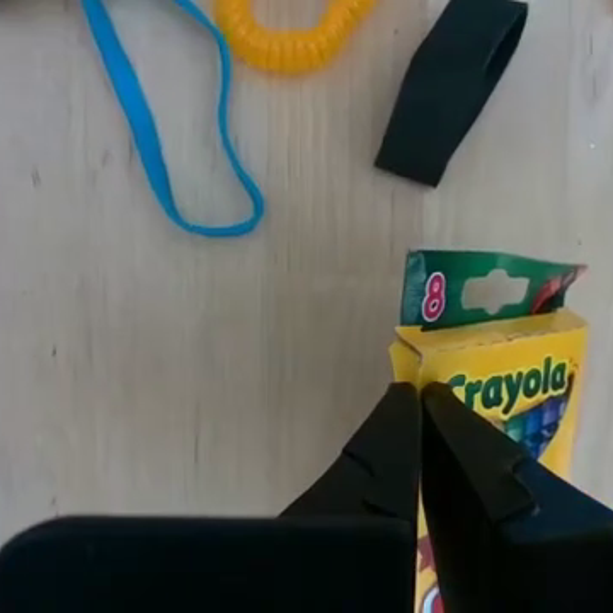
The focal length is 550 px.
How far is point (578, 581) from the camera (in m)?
0.044
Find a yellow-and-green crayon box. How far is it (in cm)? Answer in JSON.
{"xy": [509, 383], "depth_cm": 12.3}
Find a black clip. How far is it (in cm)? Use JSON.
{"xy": [450, 85], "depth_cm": 14.7}
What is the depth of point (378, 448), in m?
0.077
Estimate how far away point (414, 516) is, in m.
0.061
